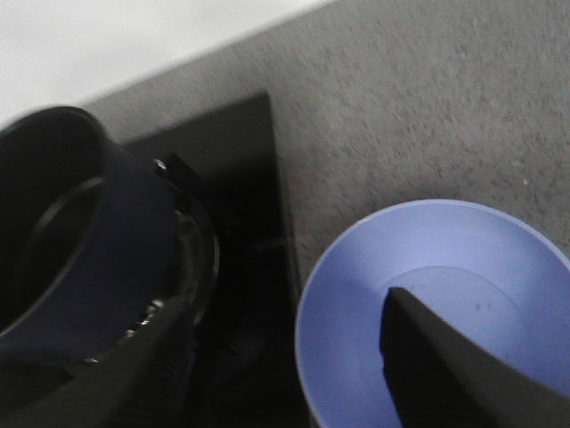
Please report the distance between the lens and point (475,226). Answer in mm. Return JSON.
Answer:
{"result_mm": 256}
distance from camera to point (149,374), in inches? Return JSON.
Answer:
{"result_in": 3.2}
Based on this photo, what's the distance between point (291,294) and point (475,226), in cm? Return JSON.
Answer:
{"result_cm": 14.3}
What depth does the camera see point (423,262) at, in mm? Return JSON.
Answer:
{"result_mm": 295}
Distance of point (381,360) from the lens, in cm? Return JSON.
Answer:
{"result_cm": 28.4}
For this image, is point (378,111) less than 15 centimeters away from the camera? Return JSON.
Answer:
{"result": false}
